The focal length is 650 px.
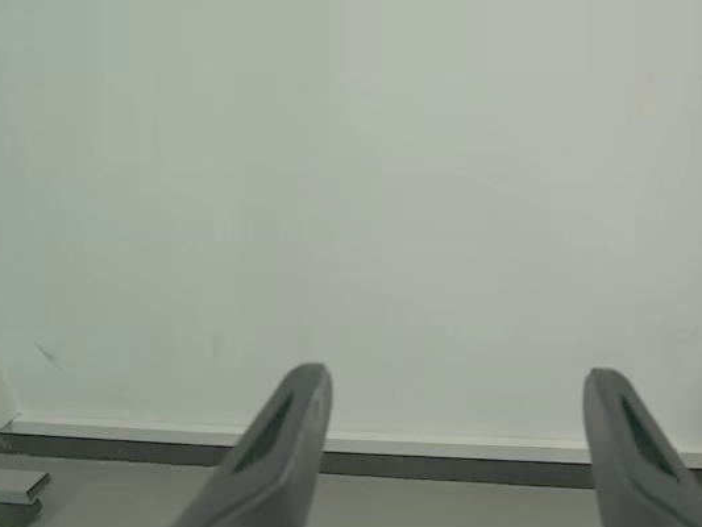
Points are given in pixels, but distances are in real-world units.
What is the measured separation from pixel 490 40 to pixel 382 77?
11.1 centimetres

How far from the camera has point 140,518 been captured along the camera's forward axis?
2.863ft

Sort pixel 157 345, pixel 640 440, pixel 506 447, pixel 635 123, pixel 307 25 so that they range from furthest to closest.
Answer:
pixel 157 345 → pixel 506 447 → pixel 307 25 → pixel 635 123 → pixel 640 440

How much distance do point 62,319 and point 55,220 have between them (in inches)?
5.67

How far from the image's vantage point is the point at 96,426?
38.69 inches

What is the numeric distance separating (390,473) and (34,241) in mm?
539

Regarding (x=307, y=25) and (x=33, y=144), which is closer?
(x=307, y=25)

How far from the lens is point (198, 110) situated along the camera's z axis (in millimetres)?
740

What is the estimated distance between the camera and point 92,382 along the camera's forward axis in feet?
3.14

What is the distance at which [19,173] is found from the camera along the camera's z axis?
2.809ft

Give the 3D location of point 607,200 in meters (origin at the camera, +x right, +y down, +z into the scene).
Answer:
(0.252, -0.064, 0.615)

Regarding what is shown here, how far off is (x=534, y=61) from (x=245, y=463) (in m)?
0.58

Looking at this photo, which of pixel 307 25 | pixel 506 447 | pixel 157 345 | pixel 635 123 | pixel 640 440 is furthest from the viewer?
pixel 157 345

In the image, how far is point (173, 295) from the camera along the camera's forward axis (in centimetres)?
84.9

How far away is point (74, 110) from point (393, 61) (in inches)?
14.77

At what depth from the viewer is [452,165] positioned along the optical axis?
661mm

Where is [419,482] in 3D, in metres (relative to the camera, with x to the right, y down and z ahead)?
(0.087, 0.290, 0.824)

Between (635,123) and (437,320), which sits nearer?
(635,123)

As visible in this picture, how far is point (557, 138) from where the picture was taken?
61.4cm

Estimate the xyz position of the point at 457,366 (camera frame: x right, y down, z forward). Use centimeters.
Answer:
(12.4, 12.2, 74.7)

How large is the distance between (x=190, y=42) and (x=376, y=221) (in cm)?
25.5

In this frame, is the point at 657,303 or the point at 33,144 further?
the point at 33,144

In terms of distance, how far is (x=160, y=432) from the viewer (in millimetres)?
945
